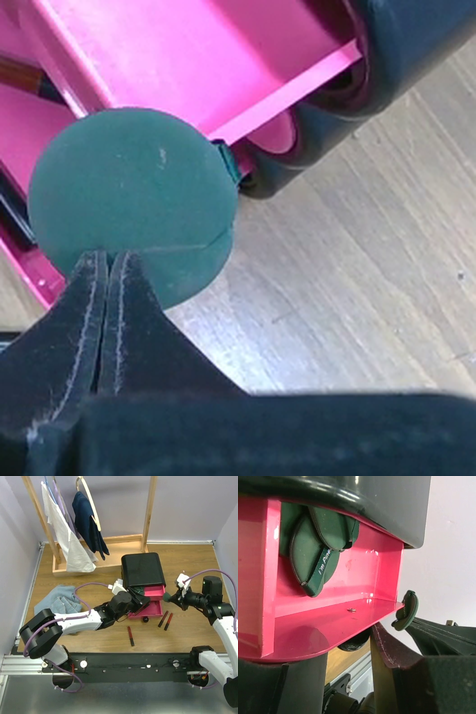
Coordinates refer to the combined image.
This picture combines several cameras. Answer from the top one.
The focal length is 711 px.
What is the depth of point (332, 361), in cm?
31.8
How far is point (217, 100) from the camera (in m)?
0.200
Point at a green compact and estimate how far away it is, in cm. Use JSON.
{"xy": [131, 192], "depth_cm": 14.1}
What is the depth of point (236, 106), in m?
0.199
